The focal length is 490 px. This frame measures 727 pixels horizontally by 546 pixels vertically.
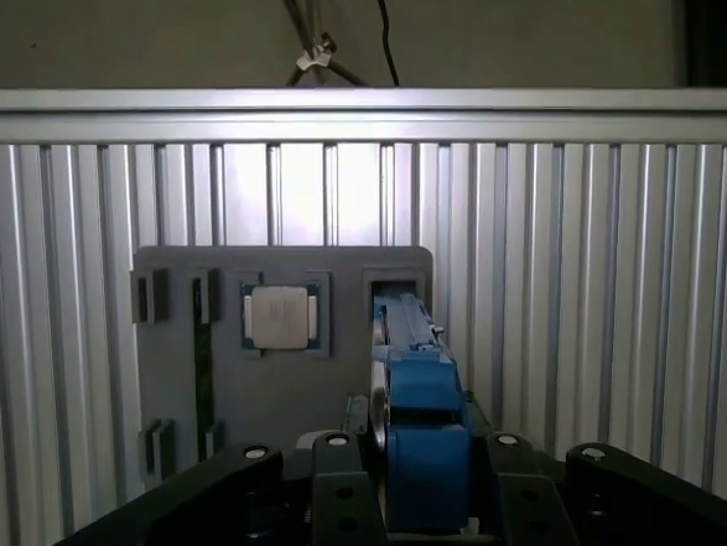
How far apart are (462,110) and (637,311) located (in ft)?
0.614

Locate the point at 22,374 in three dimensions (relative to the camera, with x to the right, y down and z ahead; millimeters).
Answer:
(-245, 73, 355)

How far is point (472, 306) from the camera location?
342 mm

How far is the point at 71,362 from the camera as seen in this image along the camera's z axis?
13.89 inches

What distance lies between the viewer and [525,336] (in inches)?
13.58

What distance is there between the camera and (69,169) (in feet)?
1.113

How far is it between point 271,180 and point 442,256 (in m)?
0.129

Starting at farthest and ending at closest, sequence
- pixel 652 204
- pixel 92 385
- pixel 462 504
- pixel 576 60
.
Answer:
1. pixel 576 60
2. pixel 92 385
3. pixel 652 204
4. pixel 462 504

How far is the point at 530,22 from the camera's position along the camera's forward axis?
3.462 ft

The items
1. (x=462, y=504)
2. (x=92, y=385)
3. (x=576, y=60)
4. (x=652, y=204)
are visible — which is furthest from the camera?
(x=576, y=60)

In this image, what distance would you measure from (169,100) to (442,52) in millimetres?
871

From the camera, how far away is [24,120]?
0.338 m

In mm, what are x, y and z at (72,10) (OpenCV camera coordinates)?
(-660, -596, 1110)

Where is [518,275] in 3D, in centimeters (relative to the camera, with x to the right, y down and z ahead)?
(10.8, 0.2, 33.8)

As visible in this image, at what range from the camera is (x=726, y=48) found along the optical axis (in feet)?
3.151

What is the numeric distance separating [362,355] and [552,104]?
21.5 centimetres

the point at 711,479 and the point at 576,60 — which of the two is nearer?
the point at 711,479

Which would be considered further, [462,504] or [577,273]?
[577,273]

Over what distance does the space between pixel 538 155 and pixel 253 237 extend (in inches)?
7.99

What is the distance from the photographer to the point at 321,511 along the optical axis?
0.281 ft

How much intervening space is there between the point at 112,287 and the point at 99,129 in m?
0.110

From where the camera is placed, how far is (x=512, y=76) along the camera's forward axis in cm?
106.6
